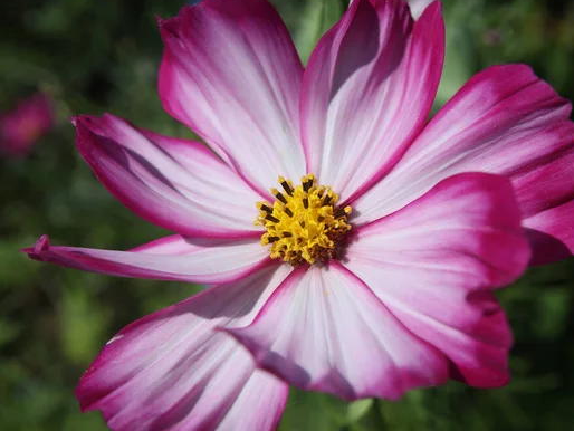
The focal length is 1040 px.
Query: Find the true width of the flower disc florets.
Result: 1.2 cm, roughly.
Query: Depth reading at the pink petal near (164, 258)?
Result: It's 12.5 cm away.
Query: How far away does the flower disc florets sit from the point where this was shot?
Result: About 13.6 cm from the camera.
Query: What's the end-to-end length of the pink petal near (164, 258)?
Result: I'd put the pink petal near (164, 258) at 3.0 cm.
